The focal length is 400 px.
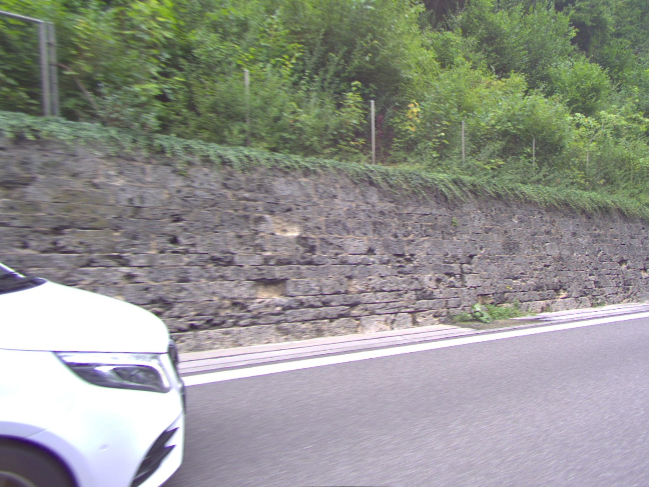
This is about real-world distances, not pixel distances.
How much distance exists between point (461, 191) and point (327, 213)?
3.46 m

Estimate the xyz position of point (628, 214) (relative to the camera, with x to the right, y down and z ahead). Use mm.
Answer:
(9375, -854, 11755)

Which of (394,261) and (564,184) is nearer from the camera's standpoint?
(394,261)

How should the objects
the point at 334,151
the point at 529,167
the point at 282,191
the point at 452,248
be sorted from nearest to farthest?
the point at 282,191
the point at 452,248
the point at 334,151
the point at 529,167

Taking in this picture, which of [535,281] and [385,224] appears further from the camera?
[535,281]

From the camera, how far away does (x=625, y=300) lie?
10233 millimetres

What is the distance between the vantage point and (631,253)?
37.3 feet

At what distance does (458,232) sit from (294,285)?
12.9ft

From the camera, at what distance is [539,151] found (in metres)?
10.8

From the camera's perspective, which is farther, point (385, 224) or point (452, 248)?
point (452, 248)

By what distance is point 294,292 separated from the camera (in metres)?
6.25

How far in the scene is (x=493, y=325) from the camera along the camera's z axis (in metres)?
7.15

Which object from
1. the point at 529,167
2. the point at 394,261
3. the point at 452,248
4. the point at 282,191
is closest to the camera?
the point at 282,191

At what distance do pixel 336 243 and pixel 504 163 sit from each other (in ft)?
18.5

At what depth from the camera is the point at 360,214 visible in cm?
717

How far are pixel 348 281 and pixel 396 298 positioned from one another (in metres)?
0.95

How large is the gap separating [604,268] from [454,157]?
5.50 m

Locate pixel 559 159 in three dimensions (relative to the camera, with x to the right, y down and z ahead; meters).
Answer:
(7.06, -2.43, 11.58)

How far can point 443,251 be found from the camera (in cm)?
797

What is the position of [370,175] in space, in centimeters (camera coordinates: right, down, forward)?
(86, -122, 741)

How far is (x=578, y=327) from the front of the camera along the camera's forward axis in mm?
6952

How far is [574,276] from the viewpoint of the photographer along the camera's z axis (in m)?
9.73

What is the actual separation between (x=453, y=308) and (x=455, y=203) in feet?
7.22
